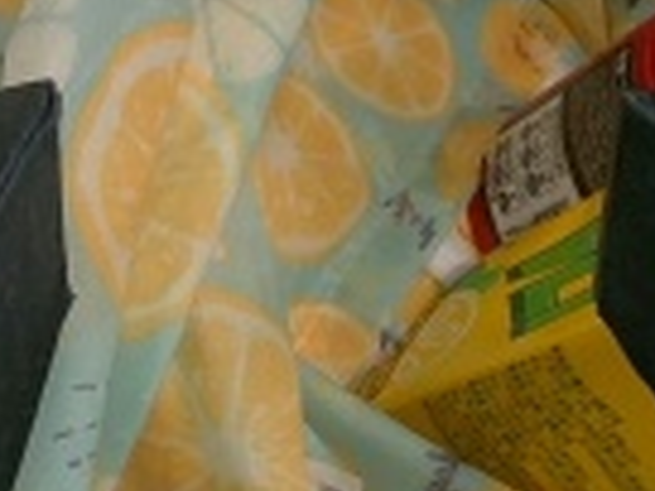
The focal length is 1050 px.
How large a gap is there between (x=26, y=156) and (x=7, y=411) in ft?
0.072

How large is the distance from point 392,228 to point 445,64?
6.0 centimetres

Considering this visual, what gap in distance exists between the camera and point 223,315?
16.1 cm

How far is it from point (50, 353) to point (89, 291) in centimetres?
3.3

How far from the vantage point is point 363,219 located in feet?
0.806

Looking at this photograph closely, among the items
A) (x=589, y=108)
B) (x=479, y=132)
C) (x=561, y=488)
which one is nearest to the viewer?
(x=561, y=488)

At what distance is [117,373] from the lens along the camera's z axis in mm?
148

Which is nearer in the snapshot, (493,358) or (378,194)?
(493,358)

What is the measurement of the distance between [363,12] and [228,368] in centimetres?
14.3

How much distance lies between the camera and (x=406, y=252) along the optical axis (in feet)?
0.813

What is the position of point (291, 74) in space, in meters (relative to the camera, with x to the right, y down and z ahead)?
(-0.009, -0.042, 0.251)

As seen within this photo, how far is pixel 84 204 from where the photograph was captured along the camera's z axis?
5.32 inches

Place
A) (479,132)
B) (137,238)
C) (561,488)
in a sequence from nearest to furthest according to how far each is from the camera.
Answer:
(137,238) → (561,488) → (479,132)

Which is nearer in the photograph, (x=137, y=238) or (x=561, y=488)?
(x=137, y=238)

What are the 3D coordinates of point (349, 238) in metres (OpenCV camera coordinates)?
(0.004, -0.002, 0.241)

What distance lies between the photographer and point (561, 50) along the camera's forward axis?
0.313m

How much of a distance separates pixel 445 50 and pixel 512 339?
0.127m

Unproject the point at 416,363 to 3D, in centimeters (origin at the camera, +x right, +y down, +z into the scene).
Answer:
(1.6, 2.2, 20.6)

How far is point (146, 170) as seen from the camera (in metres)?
0.143

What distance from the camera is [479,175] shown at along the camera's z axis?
26.6cm

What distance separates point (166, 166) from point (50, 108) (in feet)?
0.193

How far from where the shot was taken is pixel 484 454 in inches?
7.29
